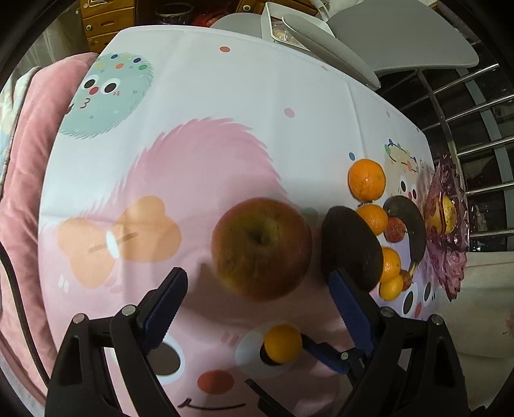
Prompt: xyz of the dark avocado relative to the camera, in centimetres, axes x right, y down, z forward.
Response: [7.2, 1.9, 13.6]

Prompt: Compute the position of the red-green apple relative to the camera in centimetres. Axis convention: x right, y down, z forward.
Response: [0.3, 1.6, 10.1]

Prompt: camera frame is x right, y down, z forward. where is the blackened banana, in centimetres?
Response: [22.6, 1.0, 22.6]

